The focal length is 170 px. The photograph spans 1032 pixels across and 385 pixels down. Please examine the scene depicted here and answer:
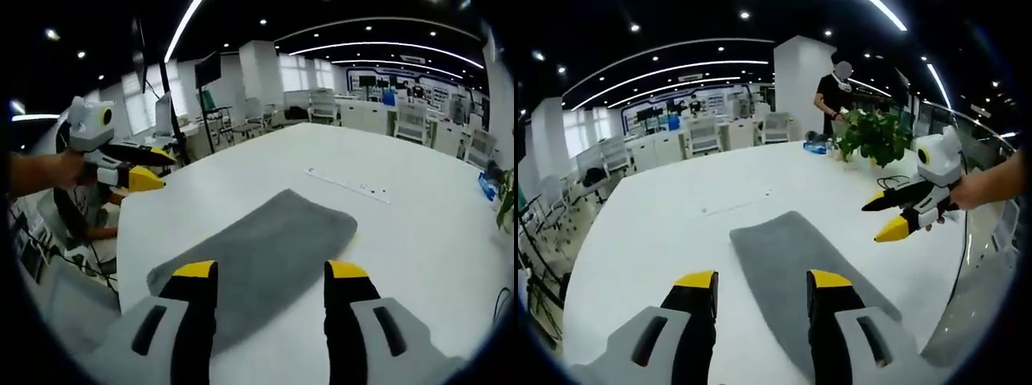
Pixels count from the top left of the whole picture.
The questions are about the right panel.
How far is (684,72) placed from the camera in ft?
13.77

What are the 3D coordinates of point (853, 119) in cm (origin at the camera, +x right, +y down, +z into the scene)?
(39.2, -36.2, 67.4)

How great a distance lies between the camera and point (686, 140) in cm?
231.9

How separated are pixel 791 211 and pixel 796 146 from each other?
740mm

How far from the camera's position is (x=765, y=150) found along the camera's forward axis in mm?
1001

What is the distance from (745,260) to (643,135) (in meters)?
6.03

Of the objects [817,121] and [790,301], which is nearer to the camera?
[790,301]

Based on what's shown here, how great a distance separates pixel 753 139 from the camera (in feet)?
8.75

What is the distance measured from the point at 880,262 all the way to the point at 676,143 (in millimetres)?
2676

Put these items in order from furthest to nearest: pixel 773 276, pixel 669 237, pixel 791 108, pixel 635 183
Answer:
pixel 791 108
pixel 635 183
pixel 669 237
pixel 773 276

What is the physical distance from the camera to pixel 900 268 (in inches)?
10.38

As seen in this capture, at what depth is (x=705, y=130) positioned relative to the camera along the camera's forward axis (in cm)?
237.9

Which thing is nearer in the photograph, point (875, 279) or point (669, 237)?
point (875, 279)

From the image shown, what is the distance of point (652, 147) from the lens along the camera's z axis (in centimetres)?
203.5

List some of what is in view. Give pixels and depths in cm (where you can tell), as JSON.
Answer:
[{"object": "black cable", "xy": [891, 183]}, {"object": "potted plant", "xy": [875, 135], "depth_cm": 58.5}, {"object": "grey towel", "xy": [795, 268], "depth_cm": 30.3}, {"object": "white table", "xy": [678, 216], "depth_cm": 44.7}, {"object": "blue box", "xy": [815, 147], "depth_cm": 93.4}, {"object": "person", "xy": [834, 88], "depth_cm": 140.5}]

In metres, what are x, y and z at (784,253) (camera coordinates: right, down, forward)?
(0.030, 0.117, 0.338)

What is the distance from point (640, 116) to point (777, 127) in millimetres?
4721

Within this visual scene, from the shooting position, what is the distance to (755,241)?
14.36 inches
